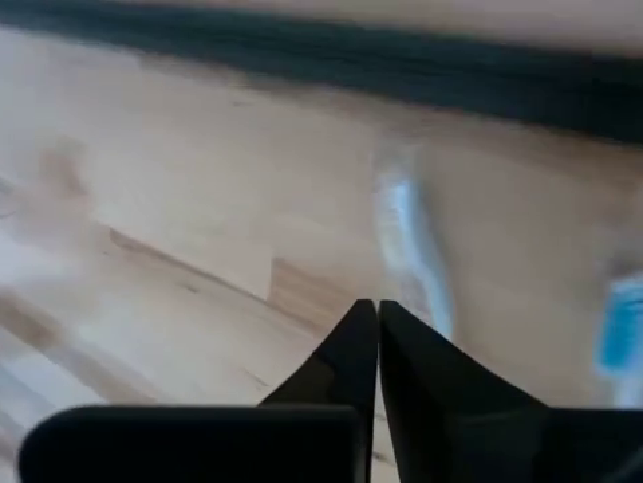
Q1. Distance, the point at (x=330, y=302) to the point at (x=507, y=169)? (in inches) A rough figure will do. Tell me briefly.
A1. Straight line: 3 inches.

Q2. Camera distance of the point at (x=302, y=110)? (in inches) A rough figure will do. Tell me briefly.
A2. The point at (x=302, y=110) sits about 6 inches away.

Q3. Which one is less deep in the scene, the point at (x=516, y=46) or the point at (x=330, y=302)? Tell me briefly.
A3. The point at (x=516, y=46) is closer.

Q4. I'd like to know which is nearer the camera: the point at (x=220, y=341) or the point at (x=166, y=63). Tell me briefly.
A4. The point at (x=166, y=63), by the look of it.

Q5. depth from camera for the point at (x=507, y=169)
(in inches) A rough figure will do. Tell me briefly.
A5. That's 5 inches.

